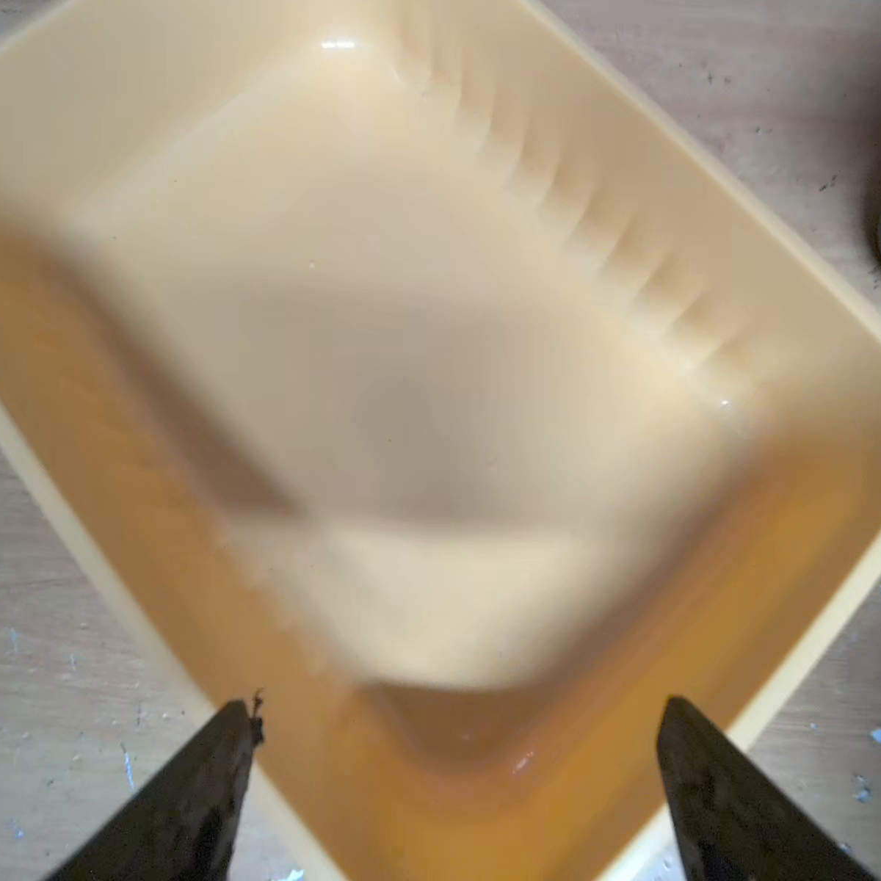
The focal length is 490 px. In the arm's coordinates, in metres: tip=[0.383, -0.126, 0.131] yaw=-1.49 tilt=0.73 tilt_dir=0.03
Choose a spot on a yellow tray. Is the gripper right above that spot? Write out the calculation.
Yellow tray: pixel (332, 266)
Spot straight below the gripper: (431, 650)
Error right in the image ≈ -0.048 m
Error up in the image ≈ 0.164 m
Image right, in the arm's axes = (cos(yaw), sin(yaw)) = (cos(-1.49), sin(-1.49)) = (0.081, -0.997)
Image up, in the arm's axes = (-sin(yaw), cos(yaw)) = (0.997, 0.081)
Move = error right × image right + error up × image up = -0.048 × (0.081, -0.997) + 0.164 × (0.997, 0.081) = (0.160, 0.061) m
Goal = tip + move = (0.383, -0.126) + (0.160, 0.061) = (0.543, -0.065) m
Length of the move = √(0.160² + 0.061²) = 0.171 m
Lined up (within 0.02 m)? 0.171 ≥ 0.02, so no
